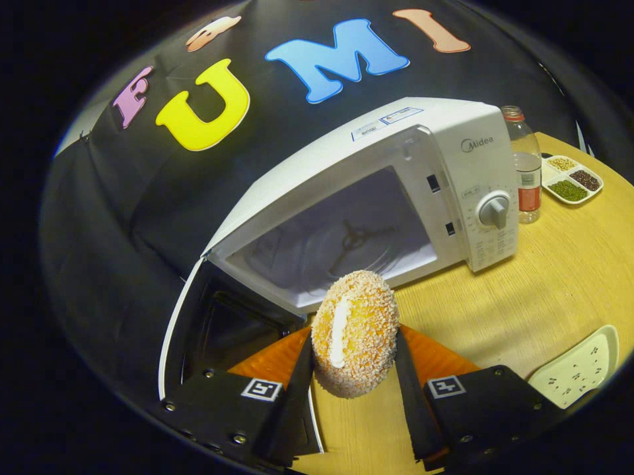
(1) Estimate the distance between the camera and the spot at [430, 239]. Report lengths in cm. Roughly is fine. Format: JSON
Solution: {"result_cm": 25}
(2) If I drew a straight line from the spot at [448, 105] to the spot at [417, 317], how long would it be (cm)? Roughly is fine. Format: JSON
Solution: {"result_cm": 33}
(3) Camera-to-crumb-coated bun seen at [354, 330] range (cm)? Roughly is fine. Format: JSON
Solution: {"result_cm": 11}
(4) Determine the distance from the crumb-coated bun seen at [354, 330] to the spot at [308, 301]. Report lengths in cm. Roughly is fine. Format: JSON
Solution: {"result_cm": 27}
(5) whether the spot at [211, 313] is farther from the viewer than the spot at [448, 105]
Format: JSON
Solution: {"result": true}
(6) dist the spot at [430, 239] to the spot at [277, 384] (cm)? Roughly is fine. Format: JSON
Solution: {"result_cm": 26}
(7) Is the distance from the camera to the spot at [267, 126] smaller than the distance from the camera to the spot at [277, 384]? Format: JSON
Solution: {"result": false}
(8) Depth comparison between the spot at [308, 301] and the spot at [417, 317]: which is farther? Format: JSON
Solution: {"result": "spot at [308, 301]"}
